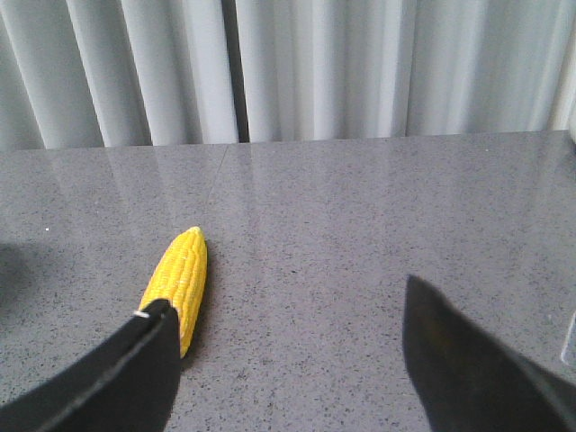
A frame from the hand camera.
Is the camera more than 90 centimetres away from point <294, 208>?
No.

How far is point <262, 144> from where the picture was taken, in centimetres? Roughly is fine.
I'd estimate 77 centimetres.

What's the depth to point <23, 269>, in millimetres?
About 489 millimetres.

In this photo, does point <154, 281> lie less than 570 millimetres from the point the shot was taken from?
Yes.

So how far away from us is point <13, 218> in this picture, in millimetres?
Estimated at 590 millimetres.

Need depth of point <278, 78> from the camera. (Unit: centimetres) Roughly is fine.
75 centimetres, roughly.

